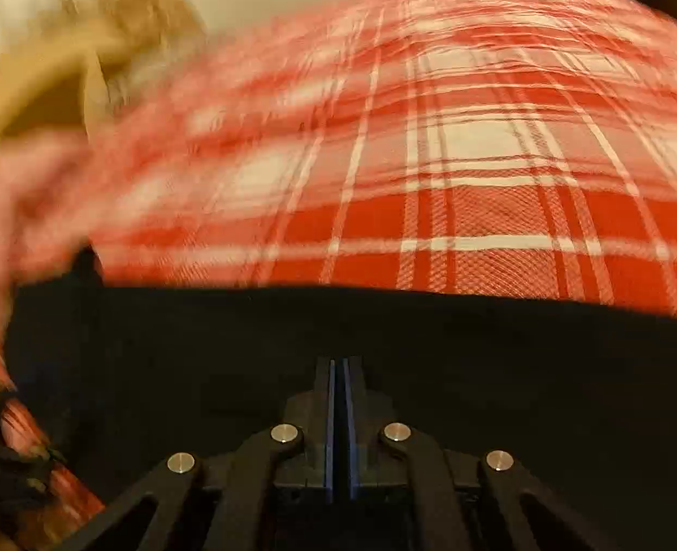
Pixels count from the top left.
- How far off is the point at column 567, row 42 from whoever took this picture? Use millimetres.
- Somewhere near 231 mm.
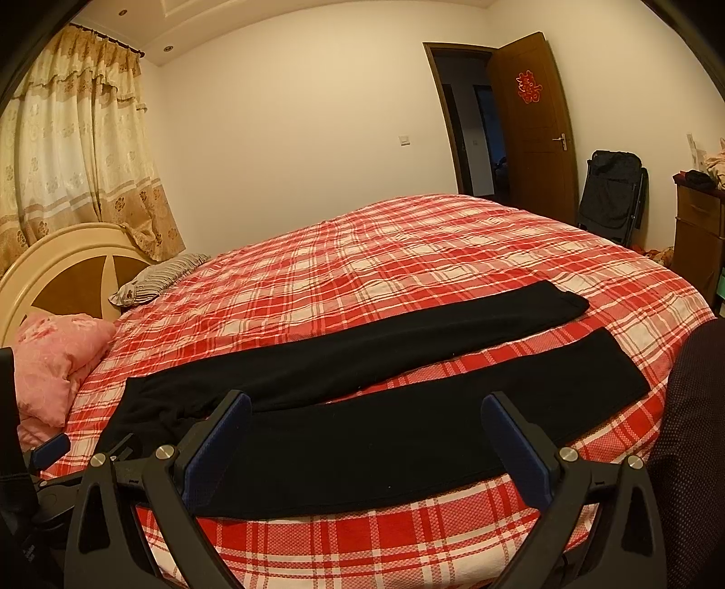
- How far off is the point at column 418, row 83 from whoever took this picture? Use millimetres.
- Somewhere near 1890 mm.
